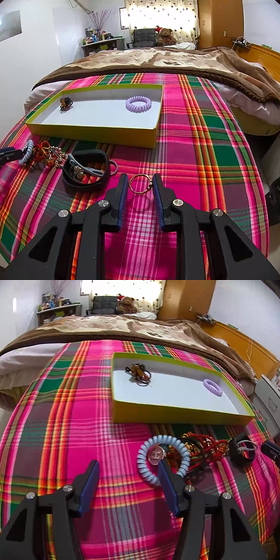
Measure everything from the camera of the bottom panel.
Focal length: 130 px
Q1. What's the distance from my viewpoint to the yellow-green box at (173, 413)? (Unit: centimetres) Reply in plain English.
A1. 15.7 cm or so.

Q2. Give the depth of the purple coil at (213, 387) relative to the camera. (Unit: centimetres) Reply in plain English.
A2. I'd say 27.2 cm.

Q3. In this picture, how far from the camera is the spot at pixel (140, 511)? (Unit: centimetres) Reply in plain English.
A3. I'd say 10.0 cm.

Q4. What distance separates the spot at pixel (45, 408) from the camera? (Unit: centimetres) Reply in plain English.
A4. Approximately 14.9 cm.

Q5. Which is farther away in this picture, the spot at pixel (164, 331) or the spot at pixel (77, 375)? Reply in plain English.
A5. The spot at pixel (164, 331) is more distant.

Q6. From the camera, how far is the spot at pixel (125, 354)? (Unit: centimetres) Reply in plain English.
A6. 23.6 cm from the camera.

